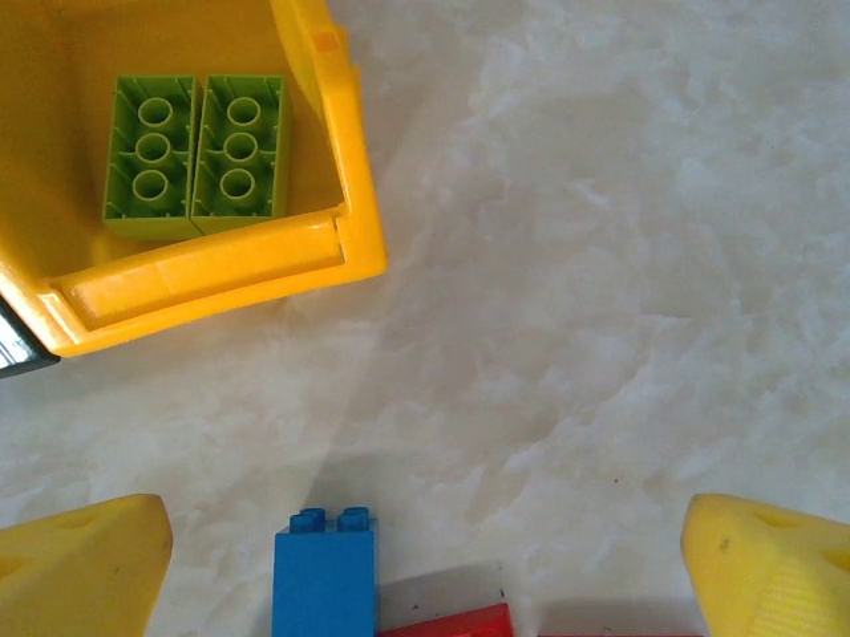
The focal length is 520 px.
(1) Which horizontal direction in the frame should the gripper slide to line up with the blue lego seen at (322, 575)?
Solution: Left.
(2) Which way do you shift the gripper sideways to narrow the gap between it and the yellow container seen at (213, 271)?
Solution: Left.
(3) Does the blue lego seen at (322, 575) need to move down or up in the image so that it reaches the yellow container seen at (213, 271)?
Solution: Up.
